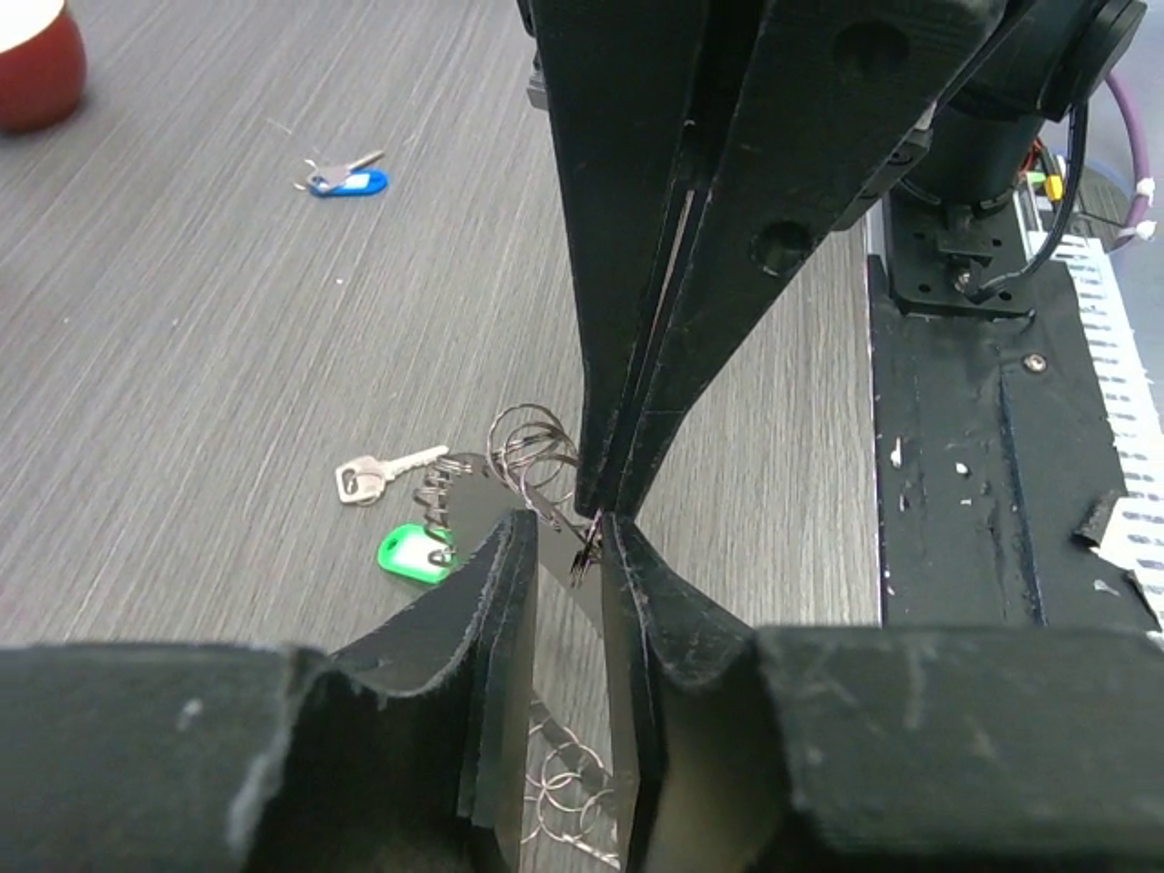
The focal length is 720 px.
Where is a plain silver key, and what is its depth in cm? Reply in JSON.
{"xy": [373, 477], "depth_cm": 32.7}
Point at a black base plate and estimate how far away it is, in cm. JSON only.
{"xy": [983, 455], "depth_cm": 32.2}
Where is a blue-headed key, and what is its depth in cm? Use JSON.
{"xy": [342, 180], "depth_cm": 44.1}
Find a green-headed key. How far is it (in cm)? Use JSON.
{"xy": [415, 551], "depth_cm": 30.3}
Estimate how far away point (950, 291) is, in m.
0.36
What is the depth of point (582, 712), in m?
0.27
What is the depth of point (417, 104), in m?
0.49
